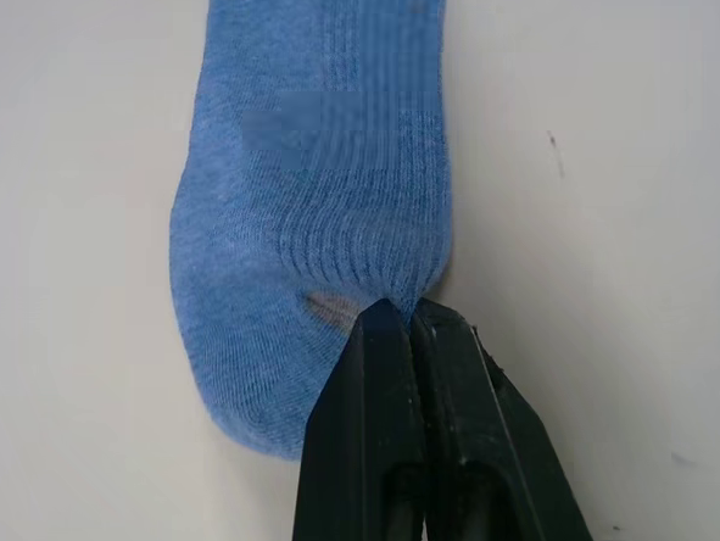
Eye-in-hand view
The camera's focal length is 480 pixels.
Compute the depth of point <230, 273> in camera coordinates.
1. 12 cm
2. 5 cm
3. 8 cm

1

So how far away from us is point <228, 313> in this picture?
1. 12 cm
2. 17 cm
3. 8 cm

1

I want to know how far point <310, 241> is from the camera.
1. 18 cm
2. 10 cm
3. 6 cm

2

